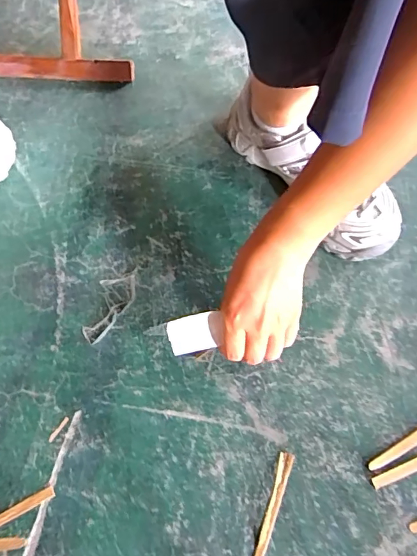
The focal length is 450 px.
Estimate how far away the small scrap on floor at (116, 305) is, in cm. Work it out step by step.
Edge pixels: (136, 270), (90, 344)
Actual size ~ 9.7 cm
Size in the image = sqrt((136 - 90)**2 + (344 - 270)**2) = 87 px
Distance = focal length * actual size / size in the image = 450 * 9.7 / 87 = 50.2 cm
